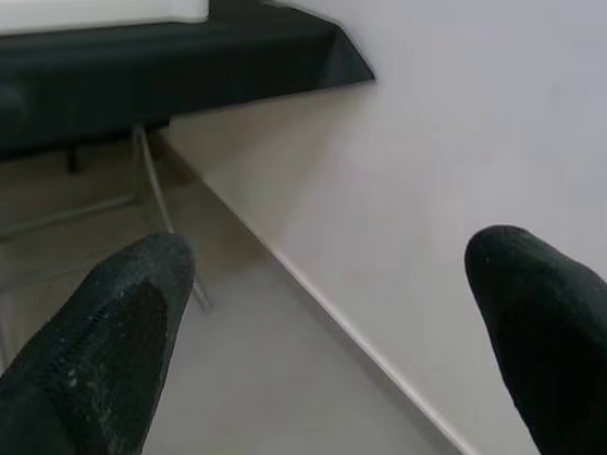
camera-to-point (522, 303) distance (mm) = 79
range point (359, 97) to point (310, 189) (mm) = 249
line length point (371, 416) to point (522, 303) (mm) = 886
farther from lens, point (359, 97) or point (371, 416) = point (371, 416)
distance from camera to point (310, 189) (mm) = 928
